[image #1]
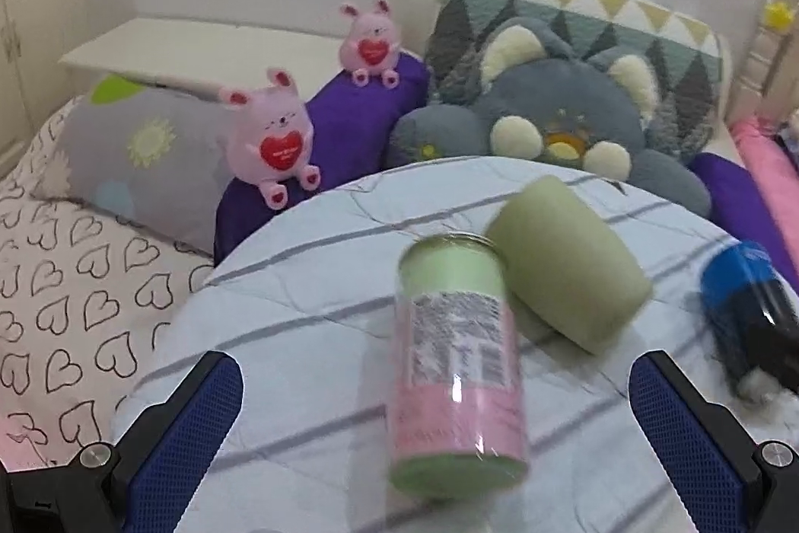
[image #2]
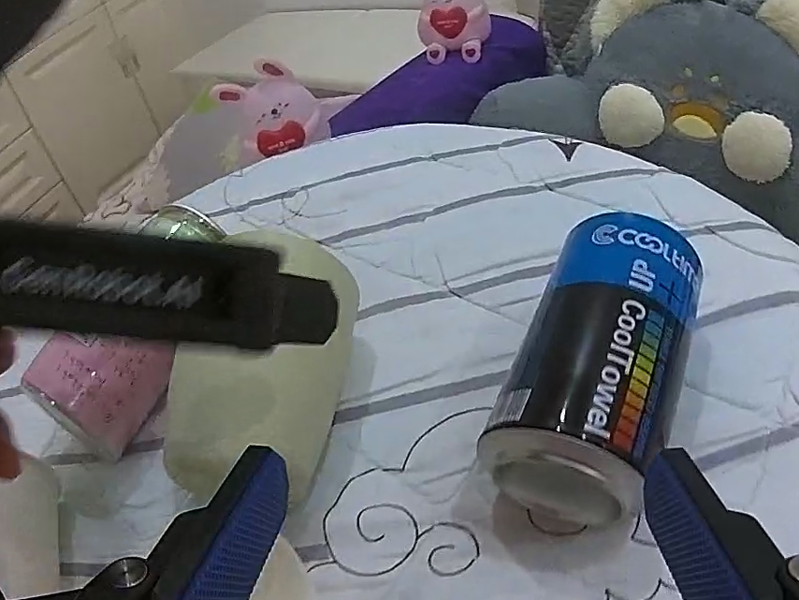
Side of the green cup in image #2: left.
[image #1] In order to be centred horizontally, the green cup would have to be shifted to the left.
